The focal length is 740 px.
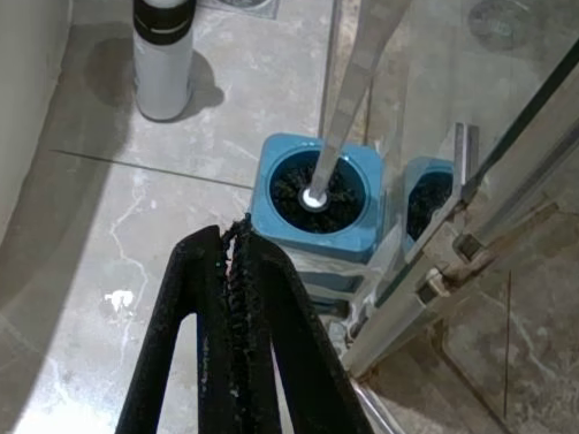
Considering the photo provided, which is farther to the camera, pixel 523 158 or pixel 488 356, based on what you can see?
pixel 488 356

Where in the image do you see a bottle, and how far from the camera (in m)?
(164, 1), 0.667 m

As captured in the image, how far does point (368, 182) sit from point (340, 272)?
7.8 centimetres

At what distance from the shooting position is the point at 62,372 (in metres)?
0.678

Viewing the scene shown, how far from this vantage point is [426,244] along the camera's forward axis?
1.605 feet

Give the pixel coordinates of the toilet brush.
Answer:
(368,46)

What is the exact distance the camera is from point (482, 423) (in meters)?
0.693

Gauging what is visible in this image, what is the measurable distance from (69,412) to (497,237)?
1.426ft

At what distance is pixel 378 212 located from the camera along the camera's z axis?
2.027 feet

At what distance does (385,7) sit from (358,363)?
0.323 meters

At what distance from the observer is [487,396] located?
70.9 centimetres

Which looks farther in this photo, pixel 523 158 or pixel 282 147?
pixel 282 147

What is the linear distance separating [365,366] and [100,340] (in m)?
0.257

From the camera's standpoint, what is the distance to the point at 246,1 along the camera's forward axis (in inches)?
36.18

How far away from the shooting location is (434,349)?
28.40 inches

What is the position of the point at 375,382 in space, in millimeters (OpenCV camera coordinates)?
(75, 151, 676)

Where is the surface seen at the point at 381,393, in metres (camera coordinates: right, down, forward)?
(0.080, 0.159, 0.672)

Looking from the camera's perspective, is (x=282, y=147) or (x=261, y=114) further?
(x=261, y=114)

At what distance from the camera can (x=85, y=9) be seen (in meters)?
0.874
